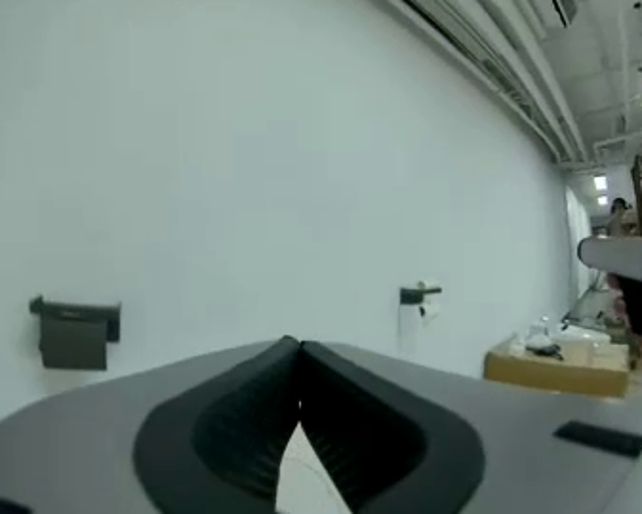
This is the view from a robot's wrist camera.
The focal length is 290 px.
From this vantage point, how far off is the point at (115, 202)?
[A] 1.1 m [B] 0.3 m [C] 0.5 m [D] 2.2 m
C
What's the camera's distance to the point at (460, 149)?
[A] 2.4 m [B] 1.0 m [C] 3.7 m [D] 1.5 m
D
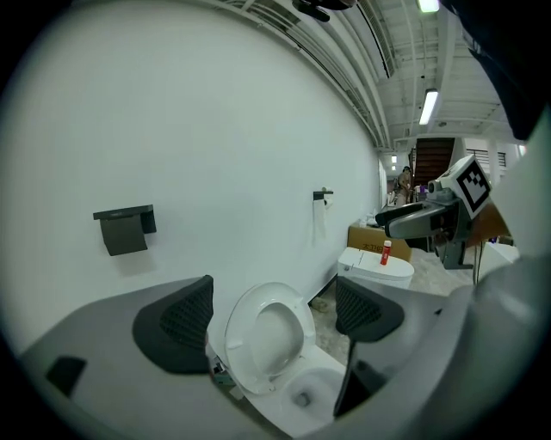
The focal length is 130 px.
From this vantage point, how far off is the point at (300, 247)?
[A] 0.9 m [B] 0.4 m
A
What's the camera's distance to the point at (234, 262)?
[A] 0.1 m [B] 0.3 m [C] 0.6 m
C
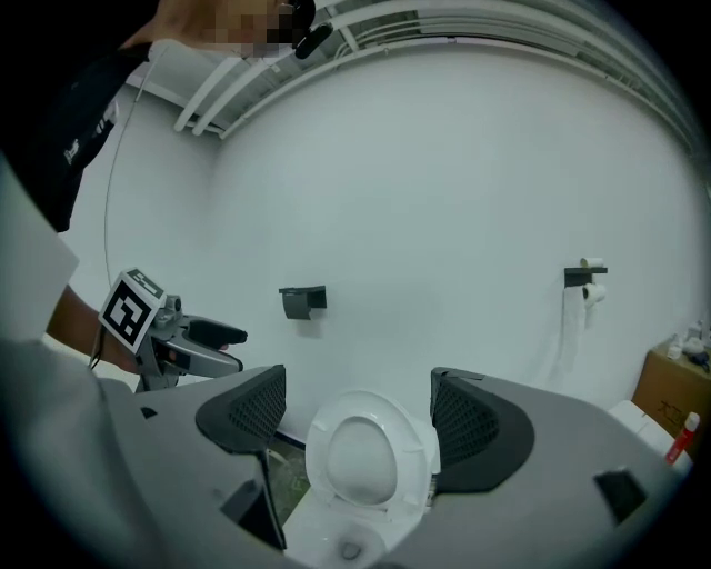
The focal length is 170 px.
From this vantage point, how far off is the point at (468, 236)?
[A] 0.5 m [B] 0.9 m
A
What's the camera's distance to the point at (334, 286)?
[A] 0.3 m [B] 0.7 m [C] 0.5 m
B
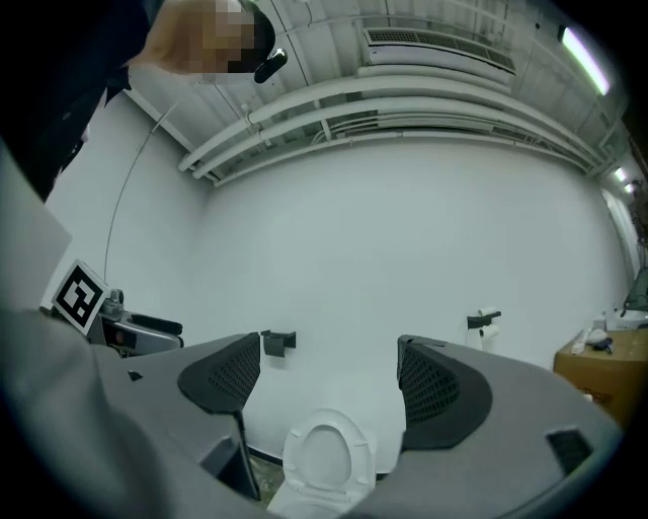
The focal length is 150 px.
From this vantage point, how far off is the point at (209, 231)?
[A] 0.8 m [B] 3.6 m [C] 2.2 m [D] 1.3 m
D
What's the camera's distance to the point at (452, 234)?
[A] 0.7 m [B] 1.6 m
A
